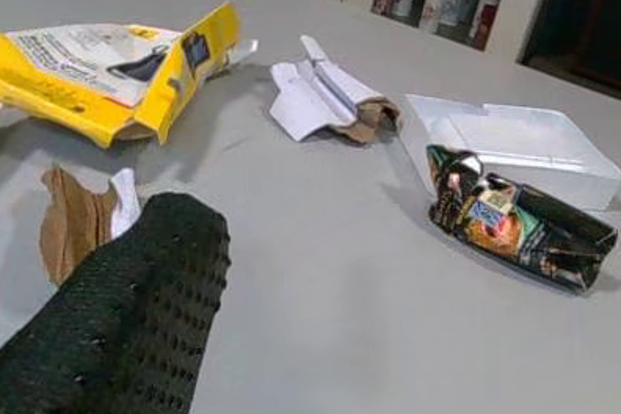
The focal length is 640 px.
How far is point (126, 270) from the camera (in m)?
0.07
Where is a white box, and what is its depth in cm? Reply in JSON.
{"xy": [530, 145], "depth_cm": 45.7}
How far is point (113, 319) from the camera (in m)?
0.06
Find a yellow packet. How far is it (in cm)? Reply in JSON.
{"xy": [112, 82], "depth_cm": 38.5}
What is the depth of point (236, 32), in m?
0.48
